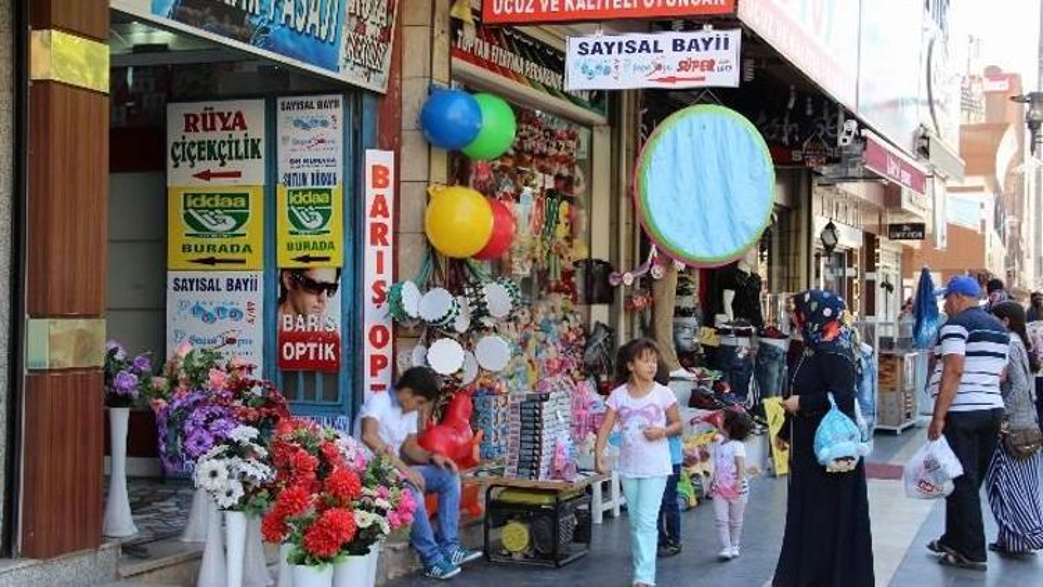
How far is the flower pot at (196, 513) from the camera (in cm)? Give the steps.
Edge pixels: (203, 491), (187, 543)
Physical size ≈ 28.4 cm
Size in pixels = √((203 − 187)² + (543 − 491)²) = 54 px
Focal length ≈ 1270 px
Depth = focal length × physical size ÷ size in pixels = 1270 × 28.4 ÷ 54 = 667.9 cm
